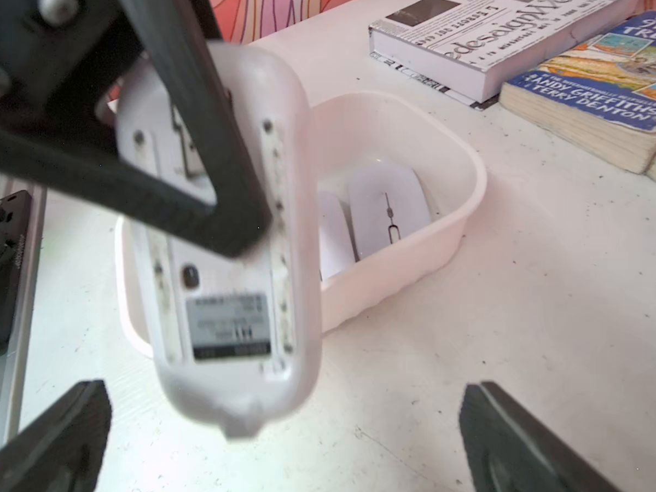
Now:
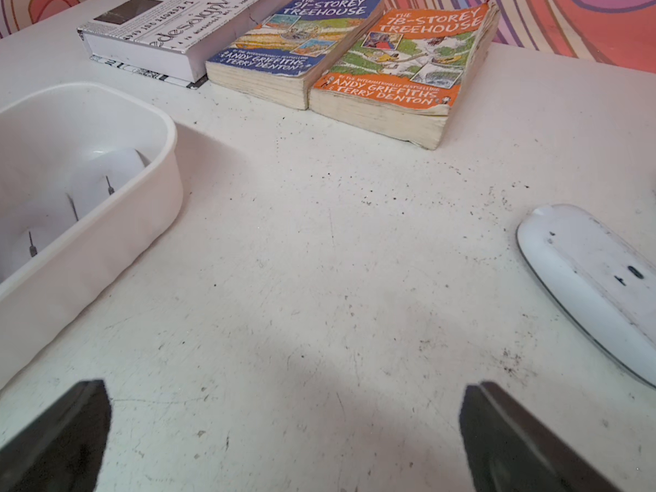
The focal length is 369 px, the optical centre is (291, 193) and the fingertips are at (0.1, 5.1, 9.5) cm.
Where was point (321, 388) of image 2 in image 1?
out of view
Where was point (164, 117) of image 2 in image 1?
[474, 157]
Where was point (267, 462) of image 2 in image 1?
out of view
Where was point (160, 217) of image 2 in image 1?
[437, 259]
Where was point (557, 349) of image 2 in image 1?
out of view
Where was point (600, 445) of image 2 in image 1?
out of view
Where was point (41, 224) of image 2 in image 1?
[320, 224]
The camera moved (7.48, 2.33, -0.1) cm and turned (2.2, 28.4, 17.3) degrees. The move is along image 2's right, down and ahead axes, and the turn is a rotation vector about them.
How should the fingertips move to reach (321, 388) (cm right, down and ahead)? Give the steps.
In image 1: out of view, so can't triangulate
Estimated depth ≈ 20.3 cm
Right of the camera ≈ 1.6 cm
Down from the camera ≈ 10.1 cm
From the fingertips = (right, down, depth) − fingertips = (1.6, 10.1, 20.3) − (0.1, 5.1, 9.5) = (1.5, 5.0, 10.8) cm
Between the fingers? no
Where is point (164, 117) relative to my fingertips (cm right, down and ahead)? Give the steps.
In image 1: (474, 157)
Lens distortion: small
With the camera's turn undone = (474, 157) rotated by (-2.2, -28.4, -17.3) degrees = (266, 153)
Parallax in x = 266 − 164 = 102 px
Pixels from centre = 266 − 291 = -25 px
Depth = (focal length × move right − pixels from centre × move ahead) ÷ parallax = (369 × 7.48 − (-25) × (-0.1)) ÷ 102 = (2760.12 − 2.5) ÷ 102 = 2757.62 ÷ 102 = 27.0 cm
Right of the camera ≈ -9.4 cm
Down from the camera ≈ -5.2 cm
From the fingertips = (right, down, depth) − fingertips = (-9.4, -5.2, 27.0) − (0.1, 5.1, 9.5) = (-9.5, -10.3, 17.5) cm
Between the fingers? no
